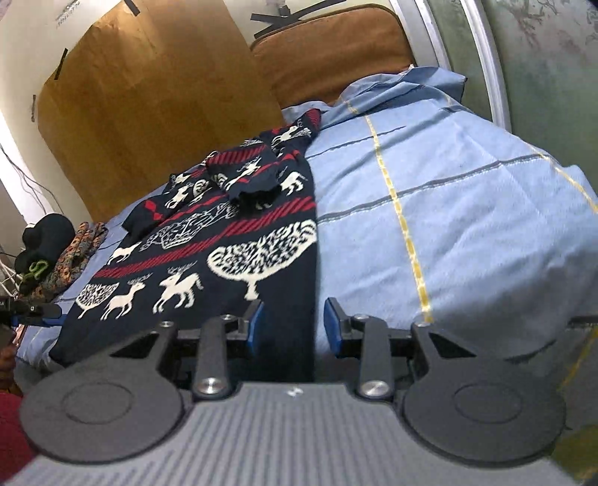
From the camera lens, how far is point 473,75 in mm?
351

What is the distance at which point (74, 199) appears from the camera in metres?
0.608

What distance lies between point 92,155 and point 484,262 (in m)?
0.821

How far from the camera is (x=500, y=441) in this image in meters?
0.036

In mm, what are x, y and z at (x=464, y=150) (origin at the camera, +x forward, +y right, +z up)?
(193, 133, 89)

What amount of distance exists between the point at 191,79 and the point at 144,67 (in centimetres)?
13.0

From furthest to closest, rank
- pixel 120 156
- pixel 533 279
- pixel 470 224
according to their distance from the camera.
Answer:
pixel 120 156, pixel 470 224, pixel 533 279

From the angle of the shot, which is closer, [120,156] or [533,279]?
[533,279]

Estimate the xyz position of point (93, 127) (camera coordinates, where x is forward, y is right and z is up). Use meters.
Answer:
(0.489, -0.535, 0.325)

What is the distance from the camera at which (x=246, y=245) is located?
0.686ft

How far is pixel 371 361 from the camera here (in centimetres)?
7.1

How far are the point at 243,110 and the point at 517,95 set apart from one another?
48.7cm

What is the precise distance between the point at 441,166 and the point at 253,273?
16.5cm

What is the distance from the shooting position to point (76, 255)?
422 mm

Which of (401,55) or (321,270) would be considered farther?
(401,55)

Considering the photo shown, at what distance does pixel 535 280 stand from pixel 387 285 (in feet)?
0.285

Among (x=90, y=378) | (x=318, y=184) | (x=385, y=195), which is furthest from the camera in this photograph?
(x=318, y=184)

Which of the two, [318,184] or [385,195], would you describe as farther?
[318,184]

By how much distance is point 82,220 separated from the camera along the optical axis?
647 mm

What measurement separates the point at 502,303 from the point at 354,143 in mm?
239

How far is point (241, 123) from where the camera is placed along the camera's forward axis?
19.98 inches

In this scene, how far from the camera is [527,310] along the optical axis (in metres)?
0.112

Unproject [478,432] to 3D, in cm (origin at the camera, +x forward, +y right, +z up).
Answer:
(4.1, 3.6, -3.7)
